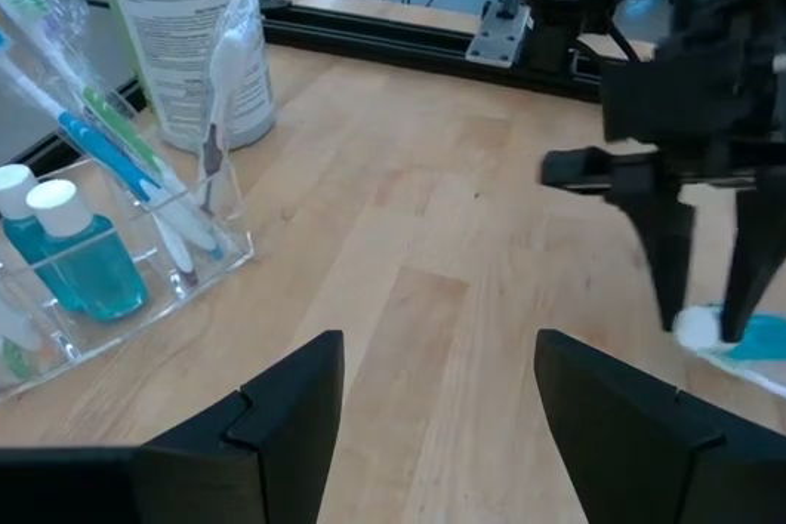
**Question:** Image-space vertical direction needed to move the white cap seen at (61, 210) onto the holder seen at (74, 336): up or down?
**Answer:** down

**Question:** Which side of the image should the holder seen at (74, 336) move toward to become horizontally centred?
**Answer:** right

**Question:** width of the white cap seen at (61, 210) more than 47 millimeters?
**Answer:** no

**Question:** Which way sideways should the white cap seen at (61, 210) move so that it sits halfway across the photo horizontally?
**Answer:** right

